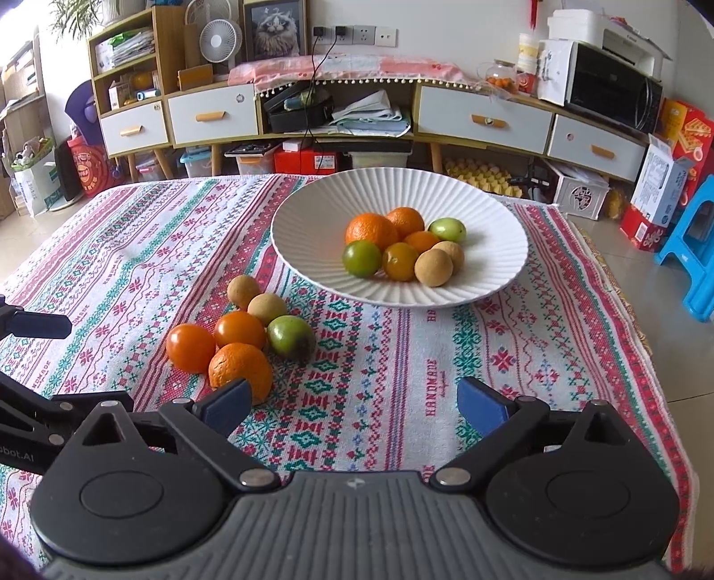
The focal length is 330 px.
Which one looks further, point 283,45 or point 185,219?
point 283,45

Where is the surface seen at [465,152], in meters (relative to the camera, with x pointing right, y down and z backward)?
(0.446, -0.605, -1.182)

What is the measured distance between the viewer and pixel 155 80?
95.9cm

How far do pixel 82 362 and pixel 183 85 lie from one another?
116.8cm

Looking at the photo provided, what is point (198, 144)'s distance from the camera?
1075 millimetres

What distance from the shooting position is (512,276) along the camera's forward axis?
0.682 feet

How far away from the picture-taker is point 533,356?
0.659 feet

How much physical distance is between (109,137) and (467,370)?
1592mm

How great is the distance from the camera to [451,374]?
0.661 feet

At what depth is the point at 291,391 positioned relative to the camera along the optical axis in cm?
19.6

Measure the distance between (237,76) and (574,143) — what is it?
1224 millimetres

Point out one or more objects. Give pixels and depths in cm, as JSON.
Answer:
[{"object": "long sideboard", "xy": [481, 118], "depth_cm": 92.5}, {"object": "white ribbed bowl", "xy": [308, 209], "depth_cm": 29.5}, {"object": "green fruit", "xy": [291, 337], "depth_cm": 20.1}, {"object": "cloth-covered table", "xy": [535, 357], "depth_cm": 20.0}]

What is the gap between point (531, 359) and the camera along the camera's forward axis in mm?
200

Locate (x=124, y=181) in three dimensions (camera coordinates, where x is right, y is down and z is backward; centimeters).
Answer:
(-110.5, -58.5, -124.0)

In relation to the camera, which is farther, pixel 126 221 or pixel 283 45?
pixel 283 45

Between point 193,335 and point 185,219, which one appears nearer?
point 193,335

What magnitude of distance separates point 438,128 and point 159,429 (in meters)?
1.149

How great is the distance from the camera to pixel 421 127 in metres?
0.986
